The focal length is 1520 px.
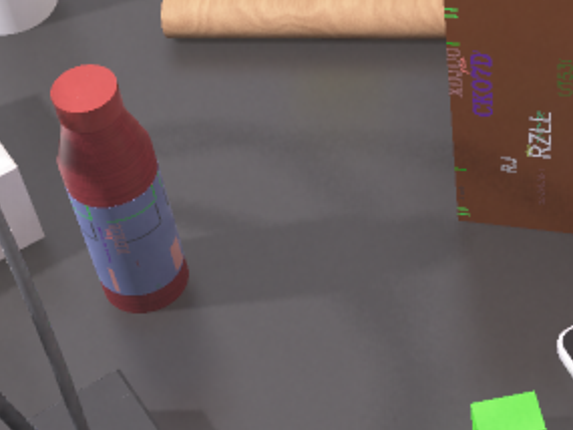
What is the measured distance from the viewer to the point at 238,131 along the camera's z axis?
2.783ft

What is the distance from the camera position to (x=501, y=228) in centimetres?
77.9

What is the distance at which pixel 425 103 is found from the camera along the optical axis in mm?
844

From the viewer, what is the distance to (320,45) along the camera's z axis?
88.5 centimetres
